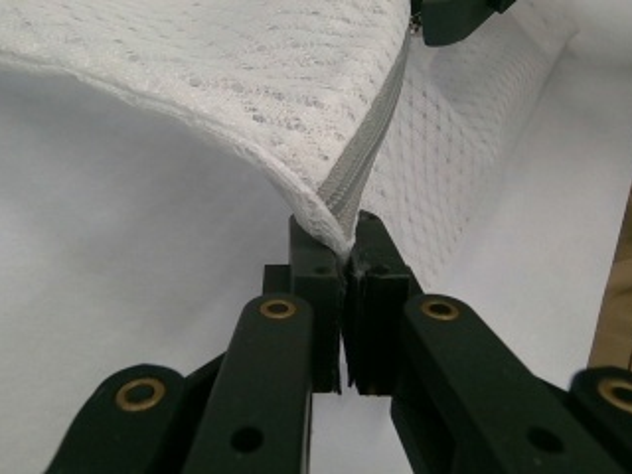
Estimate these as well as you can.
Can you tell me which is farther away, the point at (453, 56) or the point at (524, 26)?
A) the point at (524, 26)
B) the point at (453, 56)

A

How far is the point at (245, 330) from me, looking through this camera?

3 inches

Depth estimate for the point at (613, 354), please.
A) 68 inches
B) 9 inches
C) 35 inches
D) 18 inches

B

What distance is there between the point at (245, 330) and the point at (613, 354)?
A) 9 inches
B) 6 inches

A

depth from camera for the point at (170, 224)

5 inches

